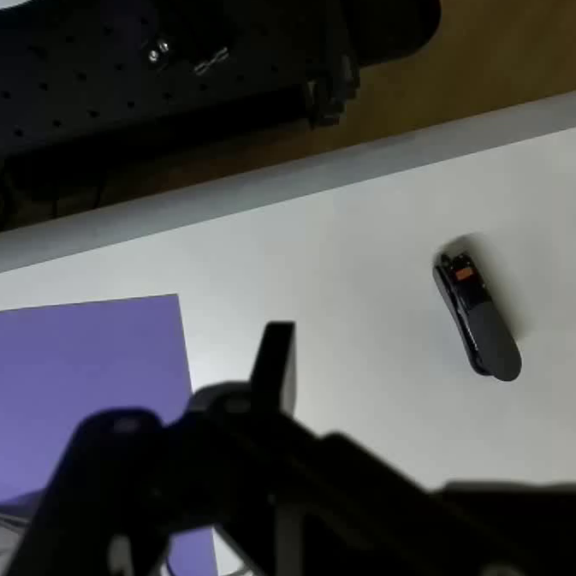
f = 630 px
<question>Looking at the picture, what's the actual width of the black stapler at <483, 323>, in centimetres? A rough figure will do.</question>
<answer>4 centimetres</answer>
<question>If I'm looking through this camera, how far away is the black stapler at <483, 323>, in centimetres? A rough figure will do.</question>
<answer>59 centimetres</answer>
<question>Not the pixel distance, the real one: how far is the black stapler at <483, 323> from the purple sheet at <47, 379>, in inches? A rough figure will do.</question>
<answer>16 inches</answer>
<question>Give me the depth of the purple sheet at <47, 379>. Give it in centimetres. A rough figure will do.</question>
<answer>59 centimetres</answer>
